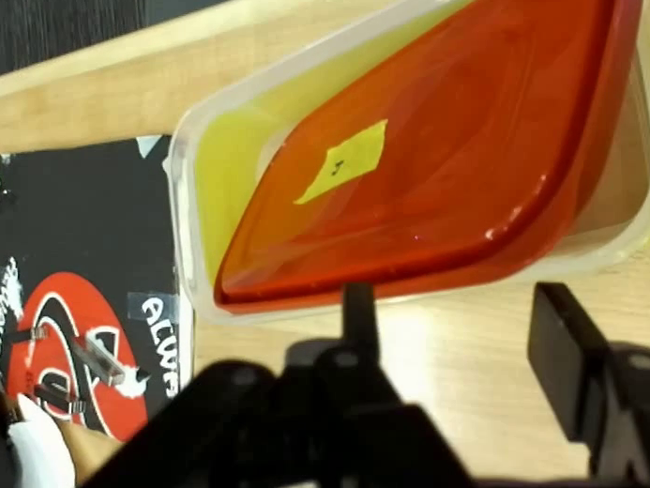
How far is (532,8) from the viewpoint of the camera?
0.232m

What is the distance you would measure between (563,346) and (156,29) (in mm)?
422

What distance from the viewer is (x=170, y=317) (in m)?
0.463

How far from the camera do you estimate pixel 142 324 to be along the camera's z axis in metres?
0.482

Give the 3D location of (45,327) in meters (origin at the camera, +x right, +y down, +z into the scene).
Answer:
(-0.232, 0.069, 0.572)

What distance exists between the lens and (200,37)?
456 mm

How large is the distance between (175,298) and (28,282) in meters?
0.207

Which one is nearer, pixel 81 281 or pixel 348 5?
pixel 348 5

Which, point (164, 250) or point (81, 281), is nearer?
point (164, 250)

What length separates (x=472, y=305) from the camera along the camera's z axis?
321 millimetres

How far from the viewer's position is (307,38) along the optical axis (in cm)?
39.3

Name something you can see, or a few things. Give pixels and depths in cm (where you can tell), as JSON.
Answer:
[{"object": "container", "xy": [230, 144], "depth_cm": 37.3}, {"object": "lid", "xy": [440, 135]}]

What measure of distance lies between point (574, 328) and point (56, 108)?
0.535 m

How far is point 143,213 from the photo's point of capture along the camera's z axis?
48.4 cm

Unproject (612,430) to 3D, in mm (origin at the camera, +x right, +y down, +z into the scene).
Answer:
(49, 32, 118)

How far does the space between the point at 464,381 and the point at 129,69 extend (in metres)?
0.340

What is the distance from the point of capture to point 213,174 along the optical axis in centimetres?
37.7

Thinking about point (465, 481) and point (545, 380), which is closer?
point (465, 481)
